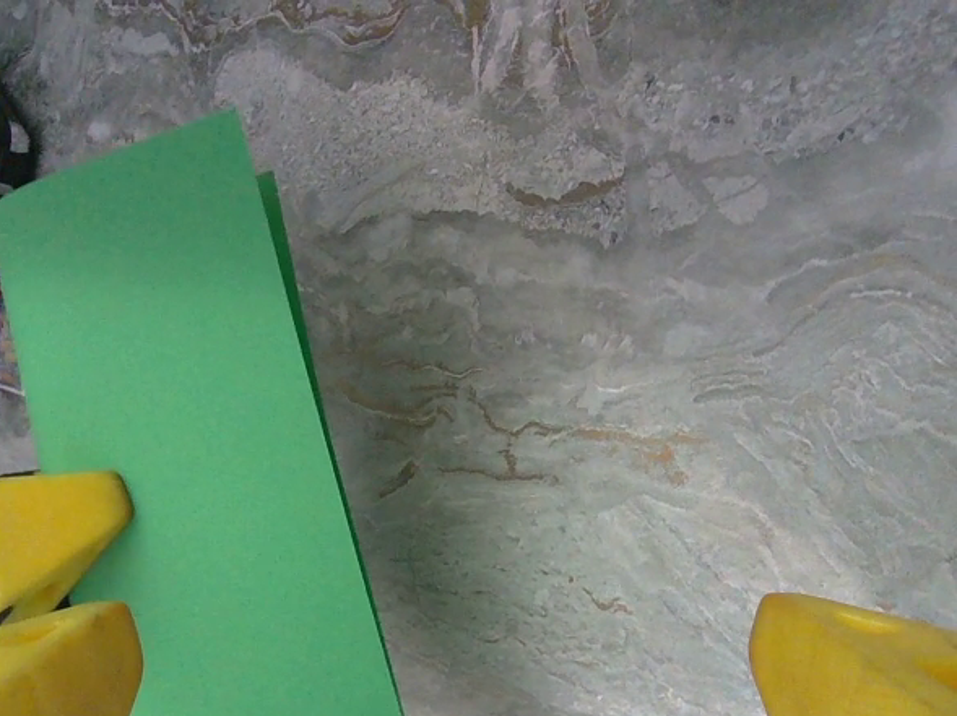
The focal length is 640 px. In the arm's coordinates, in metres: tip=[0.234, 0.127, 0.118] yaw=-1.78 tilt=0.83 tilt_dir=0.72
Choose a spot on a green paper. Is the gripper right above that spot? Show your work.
Green paper: pixel (168, 377)
Going straight down, the gripper lands at: (696, 520)
Error right in the image: about -0.108 m
Error up in the image: about 0.042 m
Image right, in the arm's axes = (cos(yaw), sin(yaw)) = (cos(-1.78), sin(-1.78)) = (-0.208, -0.978)
Image up, in the arm's axes = (-sin(yaw), cos(yaw)) = (0.978, -0.208)
Move = error right * image right + error up * image up = -0.108 * (-0.208, -0.978) + 0.042 * (0.978, -0.208) = (0.064, 0.097) m
Goal = tip + move = (0.234, 0.127) + (0.064, 0.097) = (0.298, 0.224) m
Length of the move = sqrt(0.064^2 + 0.097^2) = 0.116 m
Lined up (within 0.02 m)? 0.116 >= 0.02, so no
